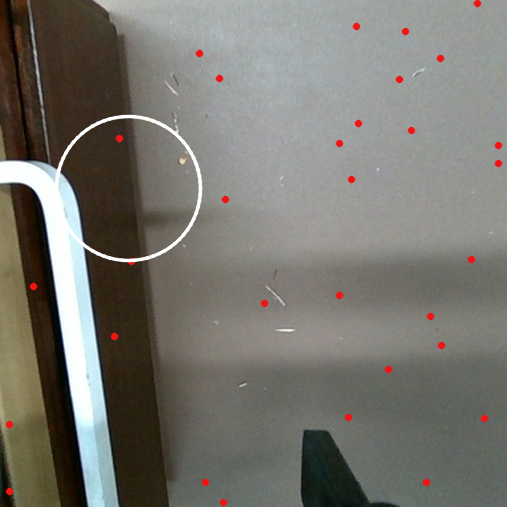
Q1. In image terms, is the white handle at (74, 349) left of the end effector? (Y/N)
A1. Y

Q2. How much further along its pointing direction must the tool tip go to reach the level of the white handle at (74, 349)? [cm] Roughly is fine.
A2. 2

